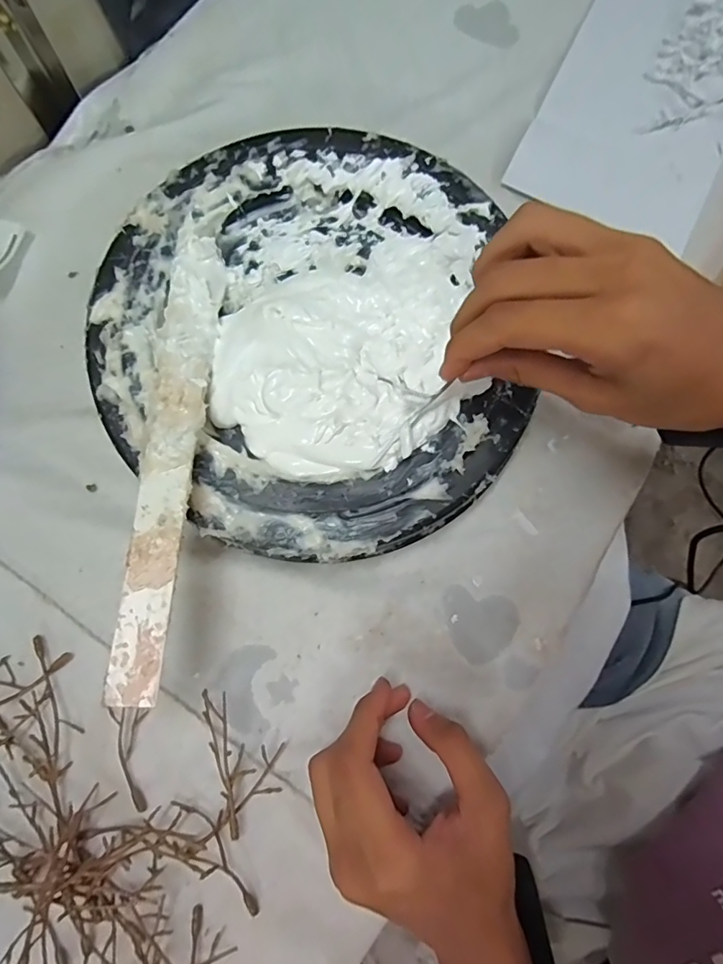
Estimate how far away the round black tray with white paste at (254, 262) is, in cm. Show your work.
Edges: (92, 394), (537, 394)
Real size ≈ 28.1 cm
Size in pixels = 537 − 92 = 445 px
Focal length ≈ 500 px
Distance from the camera = focal length × real size / size in pixels = 500 × 28.1 / 445 = 31.6 cm
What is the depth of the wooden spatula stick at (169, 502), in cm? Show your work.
Edges: (204, 236), (131, 709)
Real size ≈ 25.9 cm
Size in pixels = √((204 − 131)² + (709 − 236)²) = 479 px
Distance from the camera = focal length × real size / size in pixels = 500 × 25.9 / 479 = 27.0 cm
